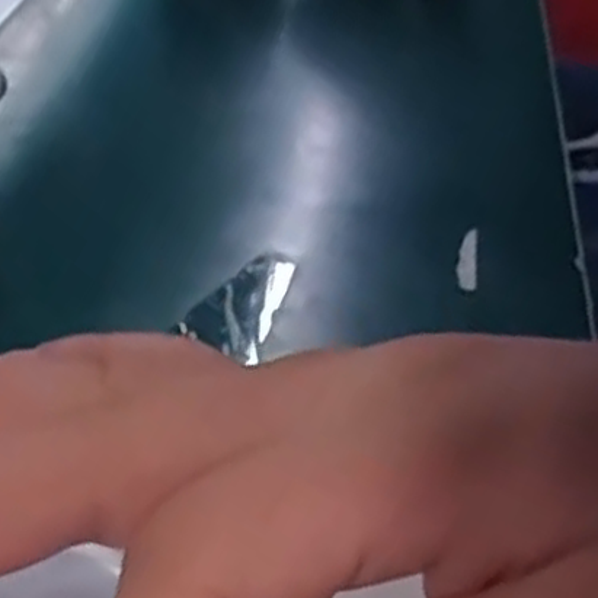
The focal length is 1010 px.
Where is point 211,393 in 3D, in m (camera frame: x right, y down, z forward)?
(-0.012, 0.013, 0.135)

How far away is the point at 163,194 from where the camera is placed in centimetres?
66.8

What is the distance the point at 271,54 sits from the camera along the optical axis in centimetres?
72.1

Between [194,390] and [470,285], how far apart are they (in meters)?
0.32

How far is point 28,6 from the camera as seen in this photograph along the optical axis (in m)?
0.66

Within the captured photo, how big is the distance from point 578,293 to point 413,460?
1.114 ft

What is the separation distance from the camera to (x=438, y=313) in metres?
0.44

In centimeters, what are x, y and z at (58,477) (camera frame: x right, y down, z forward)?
(-2.9, 2.2, 12.1)

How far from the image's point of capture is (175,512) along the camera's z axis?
0.12 meters

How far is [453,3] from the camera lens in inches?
27.39

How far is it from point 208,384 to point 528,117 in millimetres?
491

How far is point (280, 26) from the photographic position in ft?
2.40

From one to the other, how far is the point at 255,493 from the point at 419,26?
61.5 centimetres

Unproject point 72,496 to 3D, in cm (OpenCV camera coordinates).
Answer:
(-2.8, 2.4, 12.1)

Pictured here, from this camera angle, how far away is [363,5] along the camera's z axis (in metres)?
0.73

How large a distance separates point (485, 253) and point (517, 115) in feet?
0.56

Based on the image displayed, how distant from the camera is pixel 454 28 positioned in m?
0.68

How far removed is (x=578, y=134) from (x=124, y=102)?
1.19m
